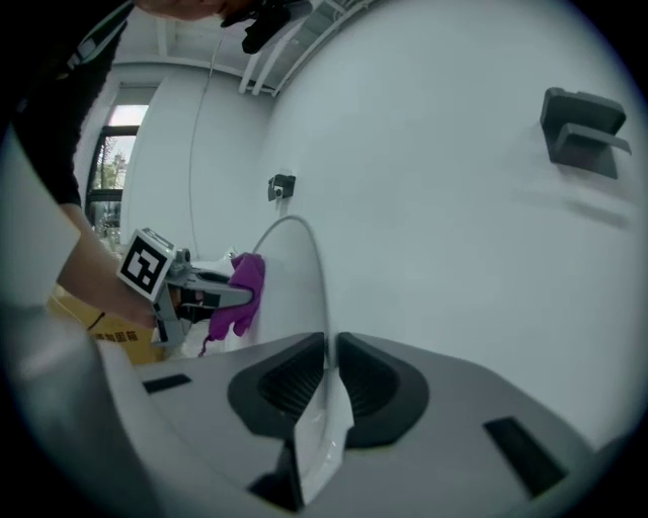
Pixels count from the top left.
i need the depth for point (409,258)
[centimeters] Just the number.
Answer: 32
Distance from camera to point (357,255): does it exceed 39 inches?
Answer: No
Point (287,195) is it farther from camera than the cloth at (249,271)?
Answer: Yes
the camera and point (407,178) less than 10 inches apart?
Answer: No
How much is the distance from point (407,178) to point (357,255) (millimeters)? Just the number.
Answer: 244
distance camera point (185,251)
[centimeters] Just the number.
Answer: 18
